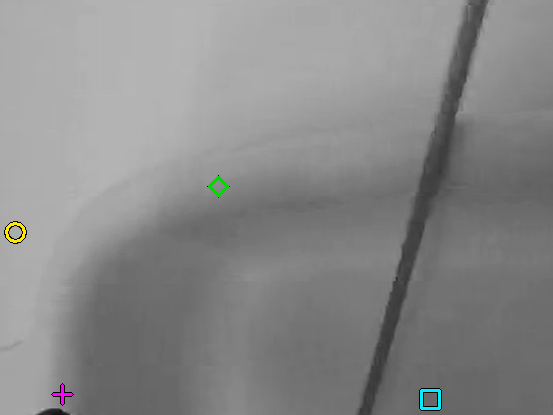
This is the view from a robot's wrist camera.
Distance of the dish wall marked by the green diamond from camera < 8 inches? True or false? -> True.
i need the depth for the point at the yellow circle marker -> 7.4 inches.
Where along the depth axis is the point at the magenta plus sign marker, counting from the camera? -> 4.8 inches.
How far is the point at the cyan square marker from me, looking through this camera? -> 4.7 inches.
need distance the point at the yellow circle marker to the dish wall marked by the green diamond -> 4.6 inches.
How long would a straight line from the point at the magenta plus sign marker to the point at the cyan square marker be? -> 3.4 inches.
